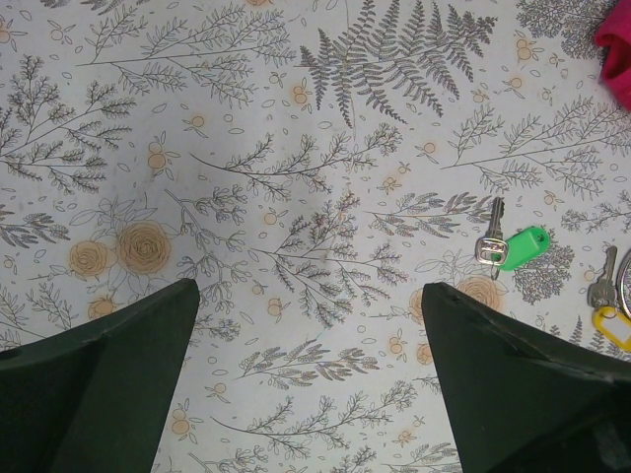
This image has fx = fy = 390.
In a left-right flipped copy of this image, is the gripper to the left or right of the metal key near column 491, row 248? Right
Someone named the side of the metal key near column 491, row 248 that the yellow tag near column 612, row 322 is on and got it wrong. Which side did they name, left or right? Left
If the photo were rotated 180 degrees, which side would the yellow tag near column 612, row 322 end up on, right or left? Left
